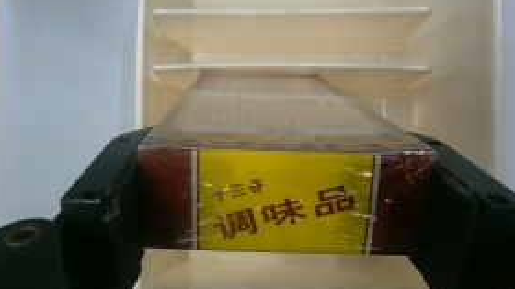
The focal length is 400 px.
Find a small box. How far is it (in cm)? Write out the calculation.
Location: (280, 172)
Edges: (138, 159), (430, 168)
Apparent size = sqrt((430 - 138)^2 + (168 - 159)^2) = 292 px
Actual size: about 5.4 cm
Depth = focal length * actual size / apparent size = 400 * 5.4 / 292 = 7.4 cm
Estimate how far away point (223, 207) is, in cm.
7.1
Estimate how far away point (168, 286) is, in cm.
22.2
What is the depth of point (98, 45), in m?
0.24
